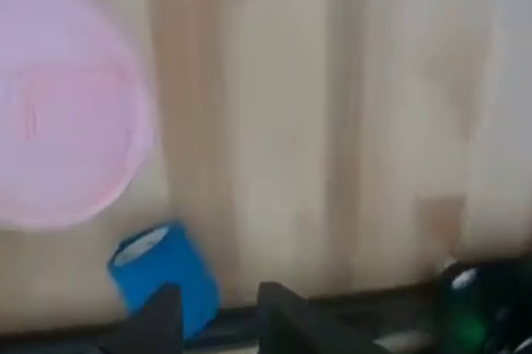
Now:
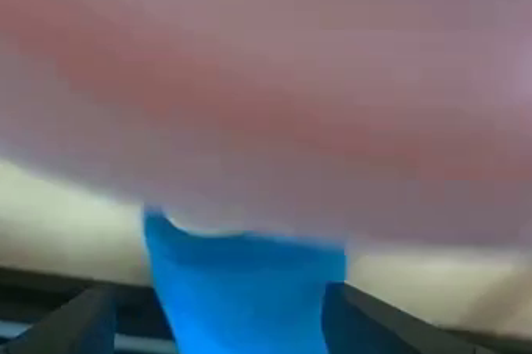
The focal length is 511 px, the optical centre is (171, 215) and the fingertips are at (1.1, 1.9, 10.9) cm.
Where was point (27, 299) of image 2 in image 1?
[82, 336]
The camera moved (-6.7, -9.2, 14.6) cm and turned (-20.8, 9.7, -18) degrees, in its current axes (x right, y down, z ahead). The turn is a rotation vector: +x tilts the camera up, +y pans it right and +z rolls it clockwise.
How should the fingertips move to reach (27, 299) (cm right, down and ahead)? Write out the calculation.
In image 1: (82, 336)
Lens distortion: small
With the camera's turn undone = (82, 336) rotated by (20.8, -9.7, 18) degrees = (-14, 103)
Parallax in y = 103 - 299 = -196 px
Pixels from centre = 103 - 215 = -112 px
Depth = (focal length · move down - pixels from centre · move ahead) / parallax = (511 · (-9.2) - (-112) · 14.6) / (-196) = (-4701.2 - (-1635.2)) / (-196) = -3066 / (-196) = 15.6 cm
Right of the camera = (x - centre x) · depth / focal length = (27 - 171) · 15.6 / 511 = -4.4 cm
Down from the camera = (y - centre y) · depth / focal length = (299 - 215) · 15.6 / 511 = 2.6 cm
Offset = (right, down, depth) - fingertips = (-4.4, 2.6, 15.6) - (1.1, 1.9, 10.9) = (-5.5, 0.7, 4.7) cm
Is that point where the fingertips would close? no
